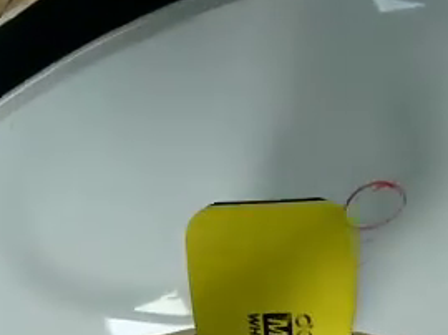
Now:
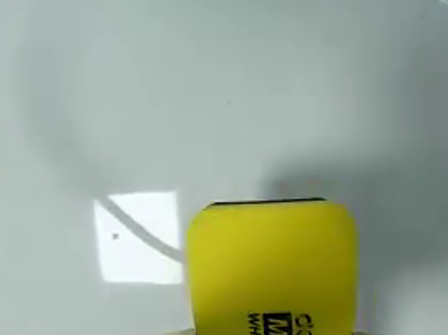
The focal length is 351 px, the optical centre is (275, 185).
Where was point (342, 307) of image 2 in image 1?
moved
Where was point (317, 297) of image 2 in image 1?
moved
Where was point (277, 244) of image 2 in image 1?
moved
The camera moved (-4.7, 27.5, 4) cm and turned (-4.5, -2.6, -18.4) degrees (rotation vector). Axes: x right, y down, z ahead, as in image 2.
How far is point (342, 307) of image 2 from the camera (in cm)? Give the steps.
Same point in image 1: it moved, so can't triangulate
Depth by eye ≈ 9.0 cm
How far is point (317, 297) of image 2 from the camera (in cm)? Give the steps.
Same point in image 1: it moved, so can't triangulate
Depth by eye ≈ 9.0 cm
